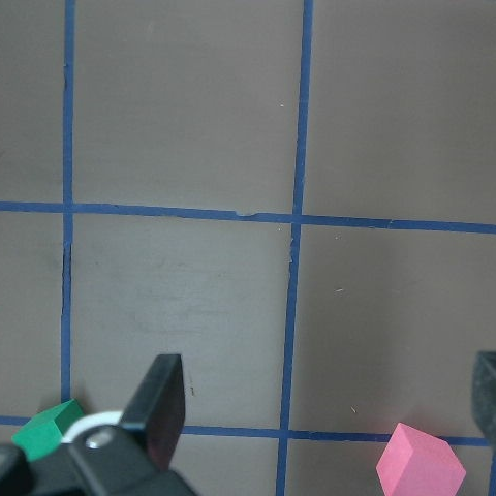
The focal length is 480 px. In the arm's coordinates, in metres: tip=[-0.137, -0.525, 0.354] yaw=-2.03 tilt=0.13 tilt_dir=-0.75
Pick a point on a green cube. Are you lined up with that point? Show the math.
Green cube: at (49, 429)
Spot straight below the gripper: (299, 255)
Offset right in the image: about -0.246 m
Offset up in the image: about -0.162 m
Image right, in the arm's axes = (cos(yaw), sin(yaw)) = (cos(-2.03), sin(-2.03)) = (-0.443, -0.896)
Image up, in the arm's axes = (-sin(yaw), cos(yaw)) = (0.896, -0.443)
Move = offset right * image right + offset up * image up = -0.246 * (-0.443, -0.896) + (-0.162) * (0.896, -0.443) = (-0.036, 0.292) m
Goal = tip + move = (-0.137, -0.525) + (-0.036, 0.292) = (-0.173, -0.233) m
Distance to move = sqrt((-0.036)^2 + 0.292^2) = 0.294 m
Lined up (within 0.02 m)? 0.294 >= 0.02, so no
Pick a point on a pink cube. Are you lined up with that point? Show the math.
Pink cube: at (421, 467)
Spot straight below the gripper: (299, 255)
Offset right in the image: about 0.116 m
Offset up in the image: about -0.204 m
Image right, in the arm's axes = (cos(yaw), sin(yaw)) = (cos(-2.03), sin(-2.03)) = (-0.443, -0.896)
Image up, in the arm's axes = (-sin(yaw), cos(yaw)) = (0.896, -0.443)
Move = offset right * image right + offset up * image up = 0.116 * (-0.443, -0.896) + (-0.204) * (0.896, -0.443) = (-0.234, -0.014) m
Goal = tip + move = (-0.137, -0.525) + (-0.234, -0.014) = (-0.371, -0.539) m
Distance to move = sqrt((-0.234)^2 + (-0.014)^2) = 0.234 m
Lined up (within 0.02 m)? 0.234 >= 0.02, so no
